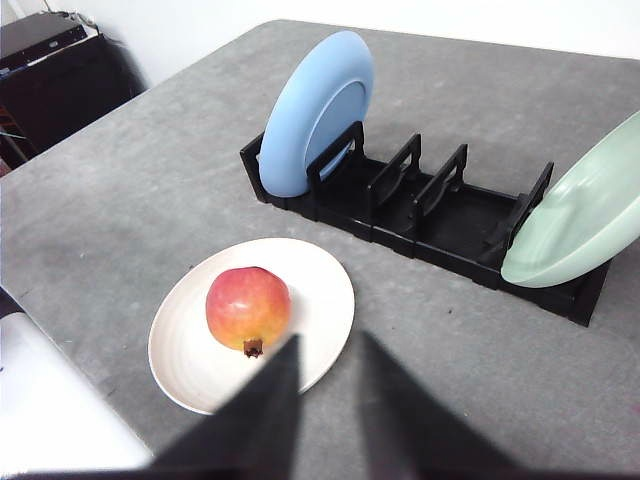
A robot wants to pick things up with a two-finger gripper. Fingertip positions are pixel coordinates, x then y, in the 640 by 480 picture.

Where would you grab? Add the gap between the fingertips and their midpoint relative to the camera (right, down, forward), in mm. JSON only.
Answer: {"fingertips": [[204, 333], [292, 285]], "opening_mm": 90, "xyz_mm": [-72, 65, 417]}

